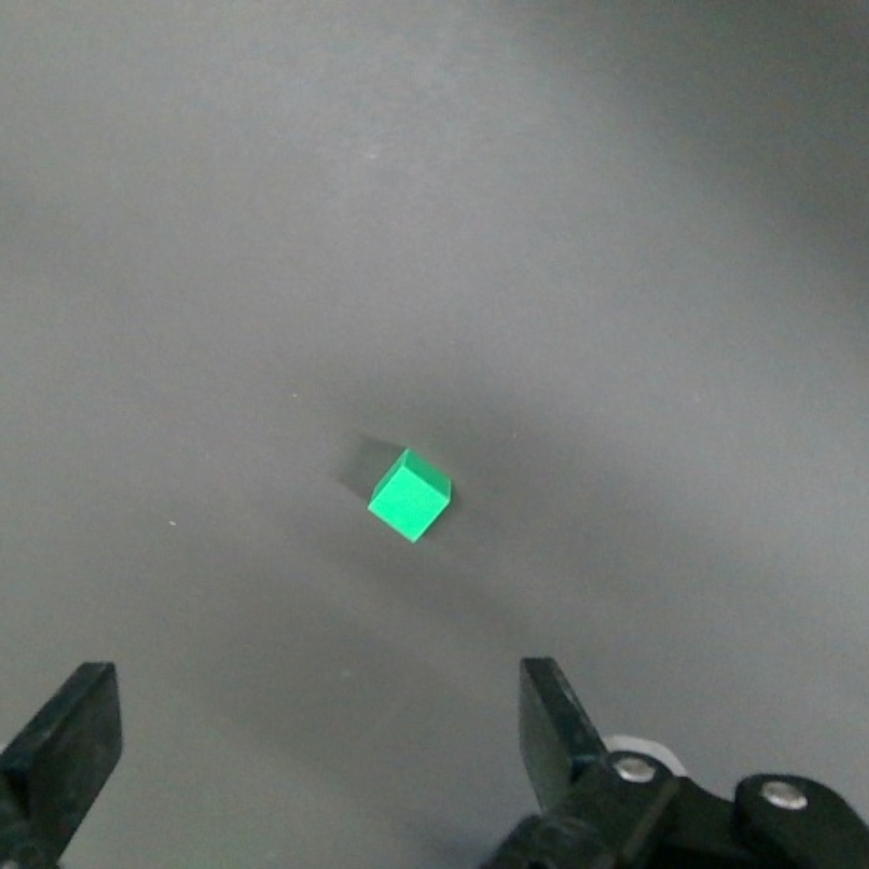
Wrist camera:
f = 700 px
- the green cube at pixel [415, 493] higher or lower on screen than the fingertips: higher
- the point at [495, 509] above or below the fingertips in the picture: above
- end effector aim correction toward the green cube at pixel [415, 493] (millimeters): 39 right; 11 up
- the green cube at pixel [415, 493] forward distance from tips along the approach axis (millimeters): 246
